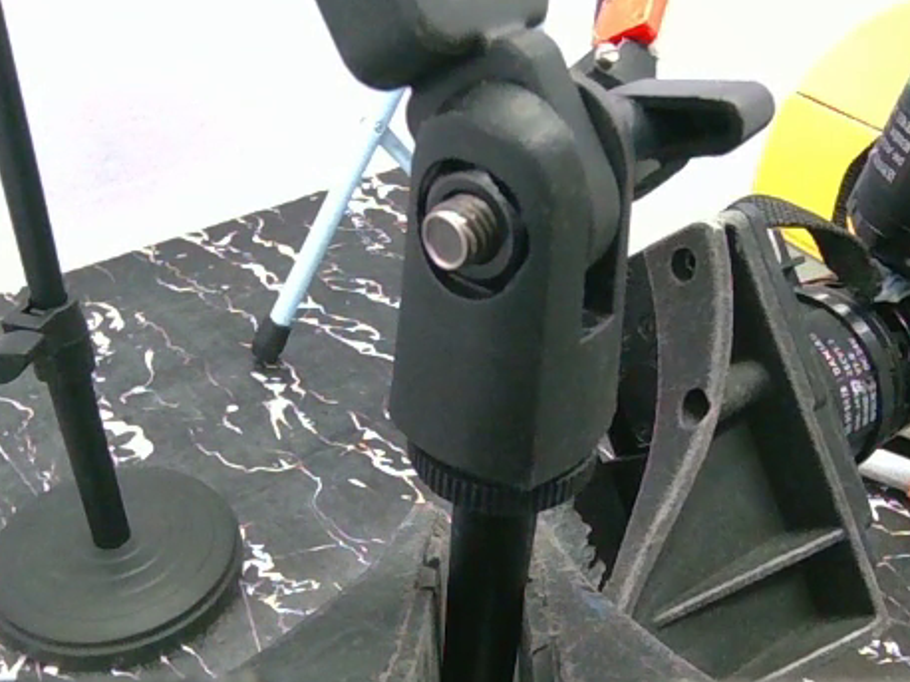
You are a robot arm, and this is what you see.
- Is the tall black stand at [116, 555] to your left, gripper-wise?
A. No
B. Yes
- B
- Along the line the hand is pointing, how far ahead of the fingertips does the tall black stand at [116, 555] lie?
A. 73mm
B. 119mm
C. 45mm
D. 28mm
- B
